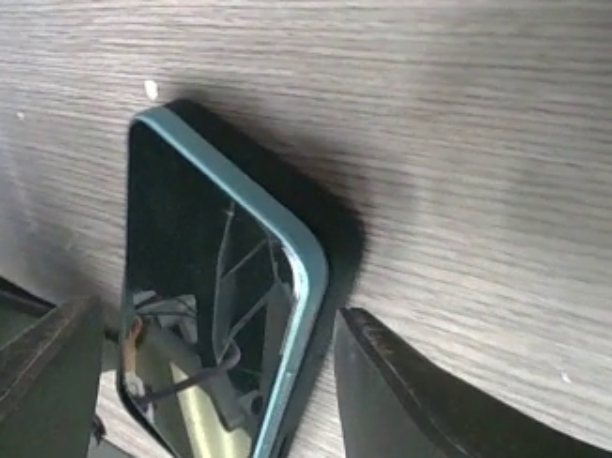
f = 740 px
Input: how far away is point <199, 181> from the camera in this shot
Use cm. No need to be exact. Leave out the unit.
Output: 19
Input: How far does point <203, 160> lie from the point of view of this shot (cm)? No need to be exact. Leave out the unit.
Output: 19
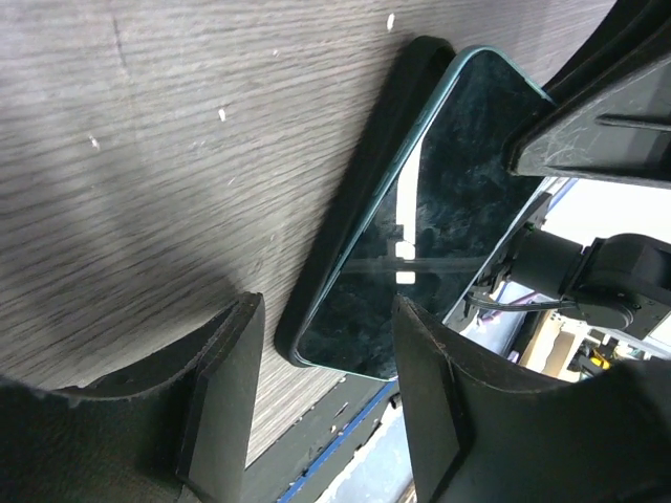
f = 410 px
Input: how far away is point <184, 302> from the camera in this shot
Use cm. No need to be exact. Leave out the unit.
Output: 13
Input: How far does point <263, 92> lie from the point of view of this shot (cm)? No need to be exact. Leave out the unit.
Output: 12
